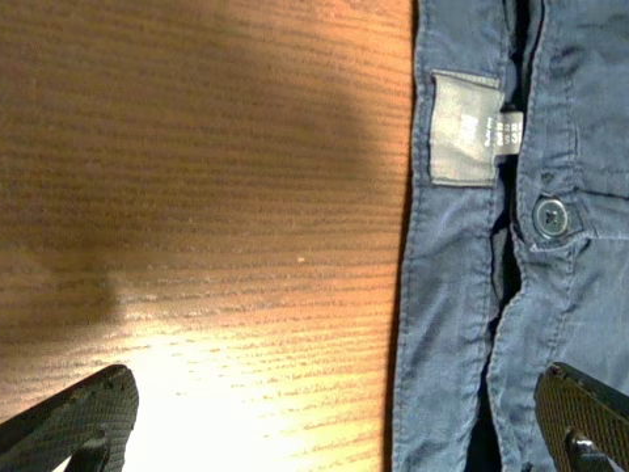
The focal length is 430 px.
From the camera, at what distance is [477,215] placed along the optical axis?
17.0 cm

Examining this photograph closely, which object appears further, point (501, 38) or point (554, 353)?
point (554, 353)

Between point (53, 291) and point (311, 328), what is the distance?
7.5cm

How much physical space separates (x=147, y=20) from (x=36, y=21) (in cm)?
2.5

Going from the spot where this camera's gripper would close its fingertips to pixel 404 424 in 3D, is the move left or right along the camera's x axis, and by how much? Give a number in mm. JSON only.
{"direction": "right", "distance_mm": 30}

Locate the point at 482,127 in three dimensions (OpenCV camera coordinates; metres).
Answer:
(0.068, -0.043, 0.167)

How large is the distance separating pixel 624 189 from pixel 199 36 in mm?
202

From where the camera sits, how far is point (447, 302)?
0.168m

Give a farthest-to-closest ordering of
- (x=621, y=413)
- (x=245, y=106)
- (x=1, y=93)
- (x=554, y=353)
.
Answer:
(x=554, y=353), (x=245, y=106), (x=1, y=93), (x=621, y=413)

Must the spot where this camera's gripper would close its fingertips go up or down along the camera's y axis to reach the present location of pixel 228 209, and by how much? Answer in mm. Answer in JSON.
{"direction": "up", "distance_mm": 42}

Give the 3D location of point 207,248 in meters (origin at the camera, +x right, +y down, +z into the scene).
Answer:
(-0.031, 0.004, 0.128)

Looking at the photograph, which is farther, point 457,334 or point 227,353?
point 457,334

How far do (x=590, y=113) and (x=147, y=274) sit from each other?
0.199 m

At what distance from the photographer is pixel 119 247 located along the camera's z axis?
11.8cm

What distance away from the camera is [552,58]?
0.584ft

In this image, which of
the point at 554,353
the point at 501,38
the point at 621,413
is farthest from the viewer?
the point at 554,353

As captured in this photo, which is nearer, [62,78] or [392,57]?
[62,78]

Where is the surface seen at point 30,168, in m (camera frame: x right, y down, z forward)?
(-0.070, -0.017, 0.108)

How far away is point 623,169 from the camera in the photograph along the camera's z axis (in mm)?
198

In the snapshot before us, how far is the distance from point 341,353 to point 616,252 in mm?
152

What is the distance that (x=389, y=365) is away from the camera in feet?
0.524

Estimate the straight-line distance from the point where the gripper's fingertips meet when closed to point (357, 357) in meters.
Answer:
0.060

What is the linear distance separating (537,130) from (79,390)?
18.5 cm

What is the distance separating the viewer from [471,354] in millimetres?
174

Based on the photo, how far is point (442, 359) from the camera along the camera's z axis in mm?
169

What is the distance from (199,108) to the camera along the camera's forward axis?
4.87 inches

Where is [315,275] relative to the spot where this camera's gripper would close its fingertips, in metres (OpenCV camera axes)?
(-0.004, -0.020, 0.048)
